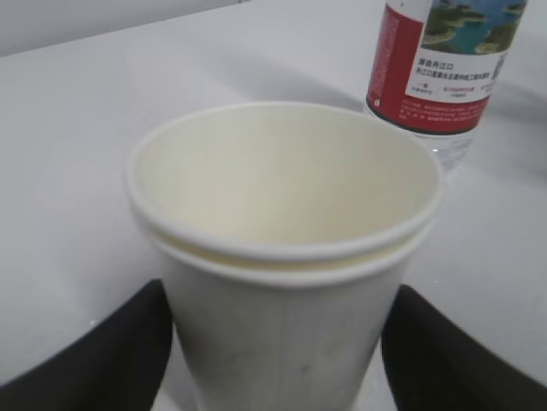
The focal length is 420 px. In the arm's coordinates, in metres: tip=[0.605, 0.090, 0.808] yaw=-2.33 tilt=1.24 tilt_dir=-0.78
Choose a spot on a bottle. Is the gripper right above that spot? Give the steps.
Bottle: at (443, 49)
Going straight down, the gripper lands at: (270, 377)
Offset right in the picture ≈ 0.063 m
Offset up in the picture ≈ 0.100 m
Picture right, in the arm's axes = (cos(yaw), sin(yaw)) = (cos(-2.33), sin(-2.33)) = (-0.688, -0.725)
Picture up, in the arm's axes = (-sin(yaw), cos(yaw)) = (0.725, -0.688)
Move = offset right × picture right + offset up × picture up = 0.063 × (-0.688, -0.725) + 0.100 × (0.725, -0.688) = (0.029, -0.114) m
Target = tip + move = (0.605, 0.090) + (0.029, -0.114) = (0.634, -0.024) m
Length of the move = √(0.029² + (-0.114)²) = 0.118 m
Lined up (within 0.02 m)? 0.118 ≥ 0.02, so no
